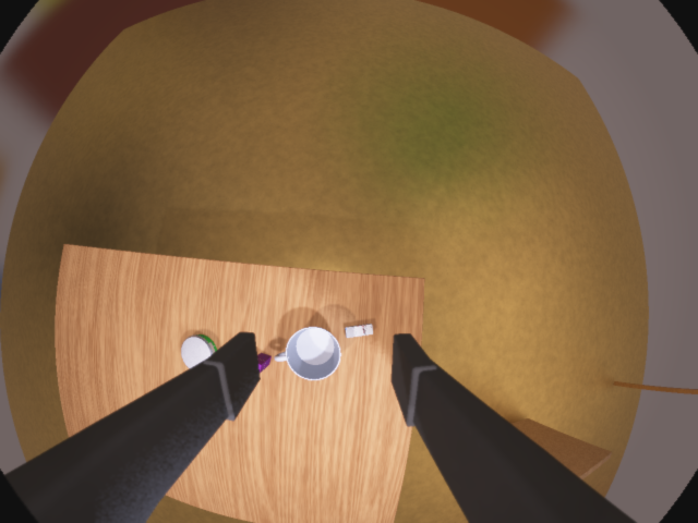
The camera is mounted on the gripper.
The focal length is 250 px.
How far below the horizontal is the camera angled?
around 78 degrees

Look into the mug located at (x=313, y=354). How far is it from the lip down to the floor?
around 8.9 centimetres

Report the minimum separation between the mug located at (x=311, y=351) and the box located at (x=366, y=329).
around 2.4 centimetres

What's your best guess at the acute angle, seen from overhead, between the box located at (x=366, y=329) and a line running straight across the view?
around 7 degrees

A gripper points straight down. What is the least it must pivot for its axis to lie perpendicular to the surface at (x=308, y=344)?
around 0 degrees

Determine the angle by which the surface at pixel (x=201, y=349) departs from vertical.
around 89 degrees

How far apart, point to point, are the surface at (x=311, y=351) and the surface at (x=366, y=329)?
around 12.7 centimetres

